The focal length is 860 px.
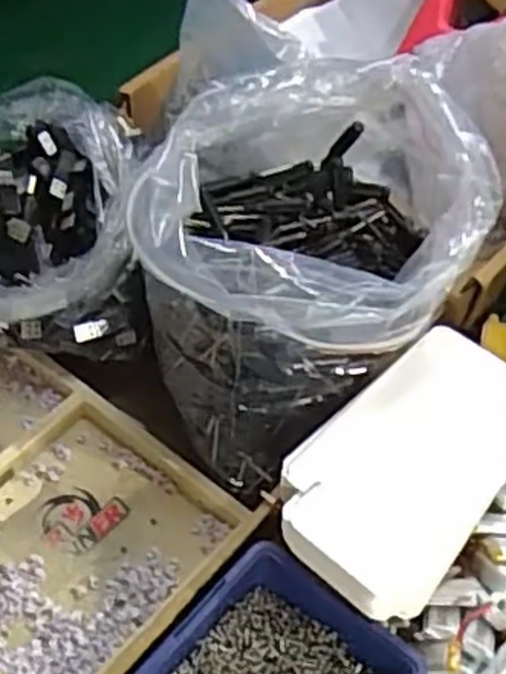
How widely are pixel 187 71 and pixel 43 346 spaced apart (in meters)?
0.334

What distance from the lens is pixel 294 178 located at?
664 millimetres

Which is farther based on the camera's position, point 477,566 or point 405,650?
point 477,566

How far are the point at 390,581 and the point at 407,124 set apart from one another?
302mm

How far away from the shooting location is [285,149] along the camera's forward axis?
72.6cm

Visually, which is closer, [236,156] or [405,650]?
[405,650]

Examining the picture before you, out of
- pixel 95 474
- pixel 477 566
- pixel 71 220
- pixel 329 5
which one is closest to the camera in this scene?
pixel 477 566

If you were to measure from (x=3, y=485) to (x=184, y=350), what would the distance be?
0.540ft

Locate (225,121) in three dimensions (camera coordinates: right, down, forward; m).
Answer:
(-0.019, -0.140, 0.588)

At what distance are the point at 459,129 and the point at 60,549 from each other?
1.184 ft

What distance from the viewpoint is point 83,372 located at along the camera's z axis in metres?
0.656

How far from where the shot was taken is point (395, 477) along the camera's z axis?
1.682 ft

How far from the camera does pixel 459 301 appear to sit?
27.46 inches

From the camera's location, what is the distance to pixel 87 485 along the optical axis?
598 mm

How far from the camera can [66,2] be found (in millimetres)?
1147

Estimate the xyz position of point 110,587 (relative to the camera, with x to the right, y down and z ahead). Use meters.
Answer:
(-0.092, 0.163, 0.545)

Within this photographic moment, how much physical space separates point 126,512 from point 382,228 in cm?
27.3

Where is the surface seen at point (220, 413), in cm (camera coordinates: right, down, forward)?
(-2.1, 5.0, 55.6)

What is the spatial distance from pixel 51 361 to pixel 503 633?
0.363 metres

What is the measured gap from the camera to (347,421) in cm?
51.1

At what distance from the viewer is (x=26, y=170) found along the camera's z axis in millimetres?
719

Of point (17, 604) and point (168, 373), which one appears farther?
point (168, 373)

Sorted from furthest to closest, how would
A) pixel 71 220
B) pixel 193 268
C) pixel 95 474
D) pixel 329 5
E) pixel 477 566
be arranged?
pixel 329 5 > pixel 71 220 > pixel 95 474 > pixel 477 566 > pixel 193 268
